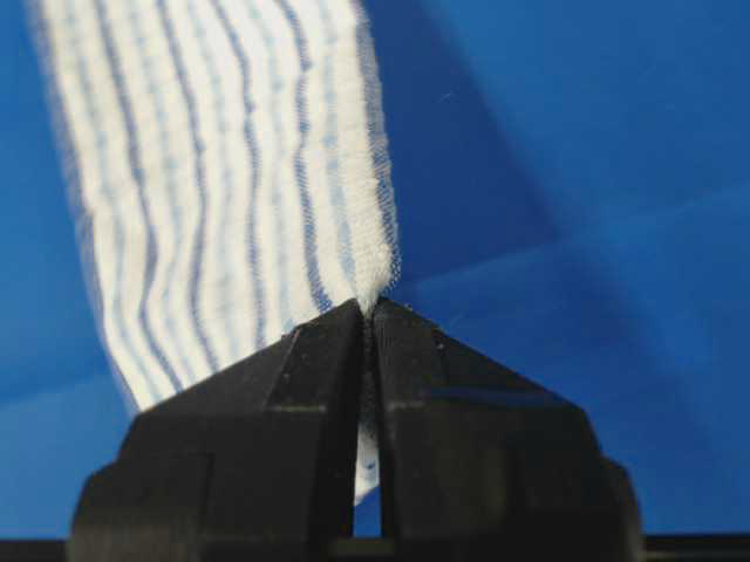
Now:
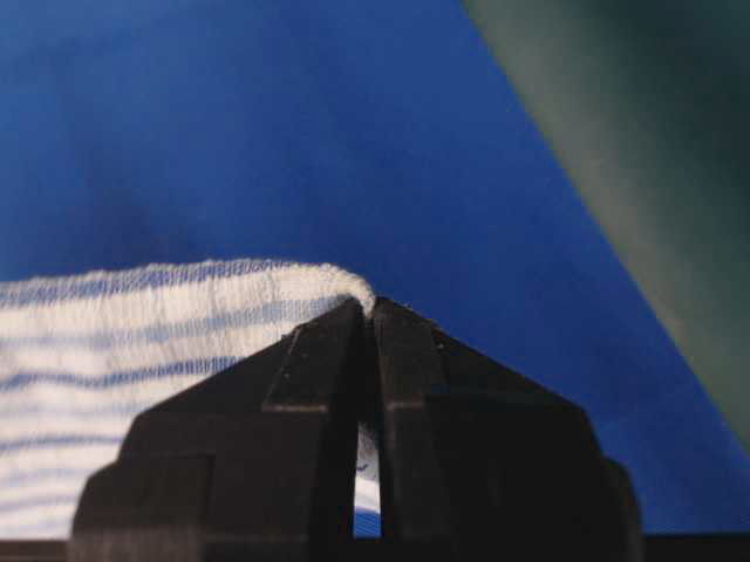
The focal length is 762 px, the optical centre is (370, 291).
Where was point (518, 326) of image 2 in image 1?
out of view
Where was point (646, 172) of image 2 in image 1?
out of view
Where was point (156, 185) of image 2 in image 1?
out of view
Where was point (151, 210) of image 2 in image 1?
out of view
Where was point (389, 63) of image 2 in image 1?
out of view
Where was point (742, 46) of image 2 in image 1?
out of view
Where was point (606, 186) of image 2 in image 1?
out of view
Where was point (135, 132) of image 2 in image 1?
out of view
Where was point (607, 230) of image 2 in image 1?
out of view
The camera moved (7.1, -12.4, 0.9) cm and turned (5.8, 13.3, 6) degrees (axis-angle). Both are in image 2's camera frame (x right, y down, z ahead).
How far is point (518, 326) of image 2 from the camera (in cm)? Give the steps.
In image 1: out of view, so can't triangulate
Estimated depth ≈ 33.2 cm
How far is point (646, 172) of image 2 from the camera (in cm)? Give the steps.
In image 1: out of view, so can't triangulate
Estimated depth ≈ 36.4 cm
